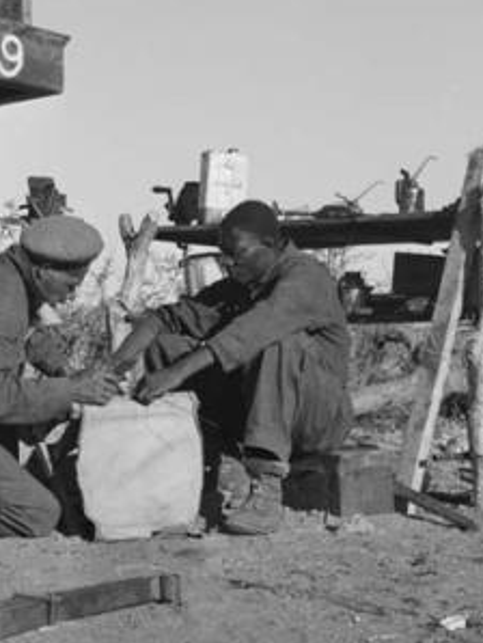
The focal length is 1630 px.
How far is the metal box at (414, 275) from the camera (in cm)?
885.9
